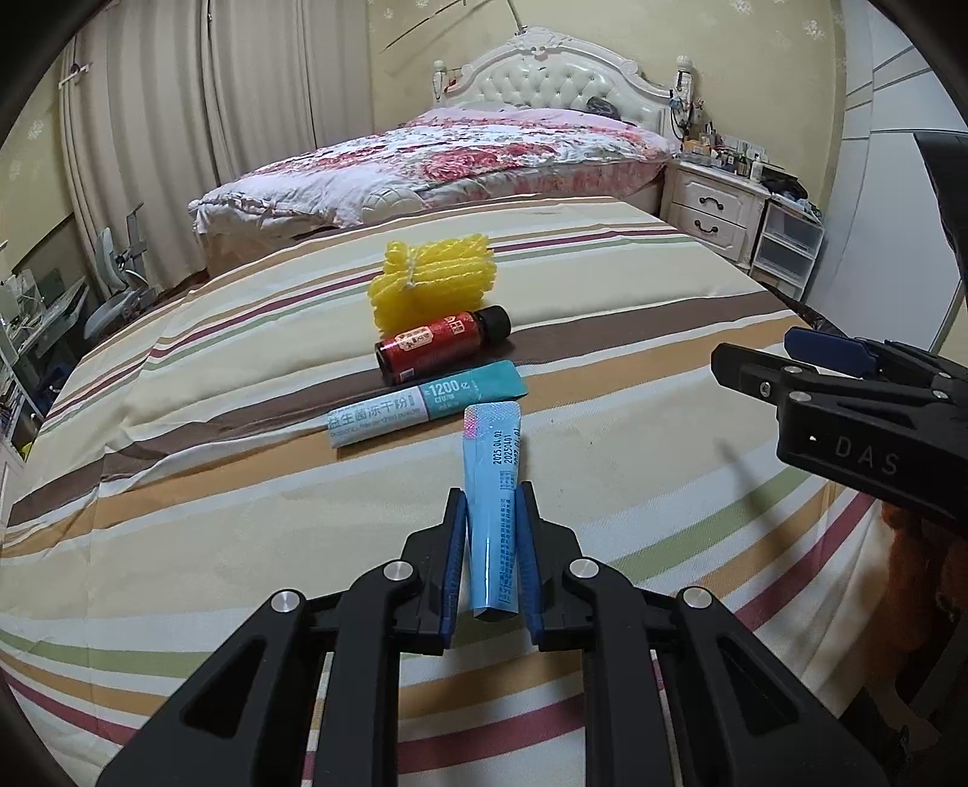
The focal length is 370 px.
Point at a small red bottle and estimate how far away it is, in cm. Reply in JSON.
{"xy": [425, 348], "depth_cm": 17.6}
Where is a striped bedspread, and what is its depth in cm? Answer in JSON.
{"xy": [189, 487], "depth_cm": 14.2}
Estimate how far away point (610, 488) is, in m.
0.142
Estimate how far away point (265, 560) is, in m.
0.121
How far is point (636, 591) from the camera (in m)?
0.068
